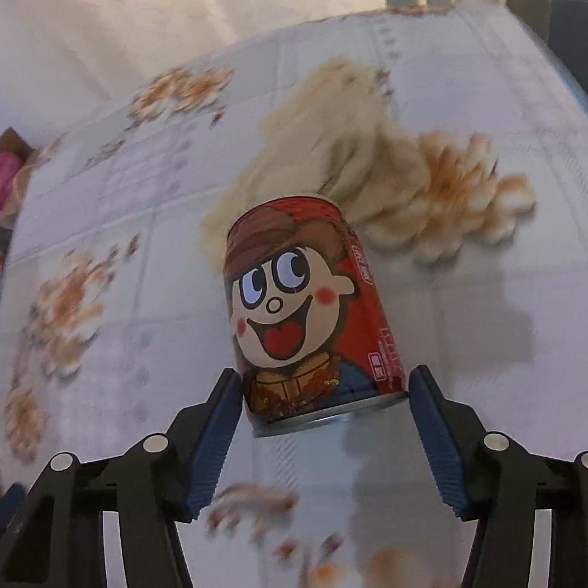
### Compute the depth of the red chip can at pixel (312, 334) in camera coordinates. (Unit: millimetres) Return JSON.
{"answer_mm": 102}

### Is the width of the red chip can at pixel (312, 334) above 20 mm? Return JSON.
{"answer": true}

